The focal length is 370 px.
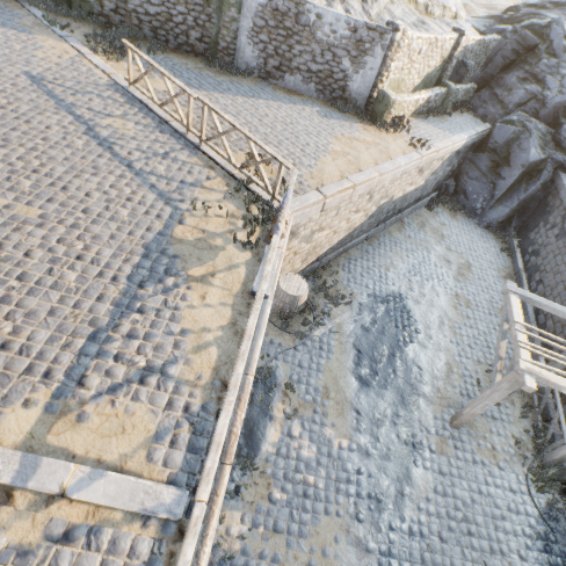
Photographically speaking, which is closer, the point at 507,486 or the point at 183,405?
the point at 183,405

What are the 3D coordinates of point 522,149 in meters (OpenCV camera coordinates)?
(11.42, -6.35, 17.33)

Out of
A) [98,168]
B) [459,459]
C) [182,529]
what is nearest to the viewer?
[182,529]

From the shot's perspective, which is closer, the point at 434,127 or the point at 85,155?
the point at 85,155

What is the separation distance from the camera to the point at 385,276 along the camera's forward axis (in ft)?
45.7

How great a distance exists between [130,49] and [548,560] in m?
17.1

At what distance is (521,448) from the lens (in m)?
10.1

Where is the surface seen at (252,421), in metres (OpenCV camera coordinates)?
(-0.73, 3.37, 8.94)

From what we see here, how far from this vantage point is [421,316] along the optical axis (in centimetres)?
1292

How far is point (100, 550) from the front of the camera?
4.17m

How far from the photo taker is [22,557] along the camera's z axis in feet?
13.1

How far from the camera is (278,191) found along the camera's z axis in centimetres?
1002

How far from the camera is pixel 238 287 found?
24.1 feet

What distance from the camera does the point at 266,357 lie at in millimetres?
10268

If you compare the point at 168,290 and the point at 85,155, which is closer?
the point at 168,290

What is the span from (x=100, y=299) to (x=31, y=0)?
14.5 m

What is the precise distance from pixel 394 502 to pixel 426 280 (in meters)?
8.52

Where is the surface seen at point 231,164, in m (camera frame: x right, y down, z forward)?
(-1.35, -3.13, 10.00)

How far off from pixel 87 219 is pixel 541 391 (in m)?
13.7

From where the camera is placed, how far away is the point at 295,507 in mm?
7861

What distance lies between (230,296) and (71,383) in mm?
2917

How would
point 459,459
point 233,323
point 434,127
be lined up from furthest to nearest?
point 434,127
point 459,459
point 233,323

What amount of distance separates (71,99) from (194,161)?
4.01 m
